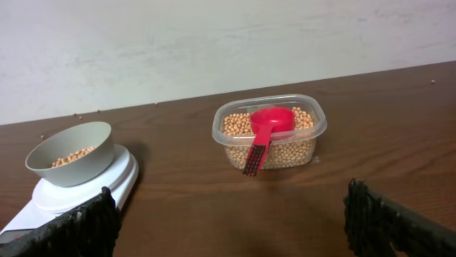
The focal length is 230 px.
### Say how far the tool tip is from the container near 292,148. Use metres. Format: JSON
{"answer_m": 0.238}

### Say how far the tool tip is from the scale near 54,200. Use metres. Format: JSON
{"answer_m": 0.328}

### Say how far the tool tip is from the bowl near 87,135. Use metres. Format: JSON
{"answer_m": 0.384}

### Say how far the tool tip is from the red scoop. Use metres. Format: JSON
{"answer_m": 0.266}

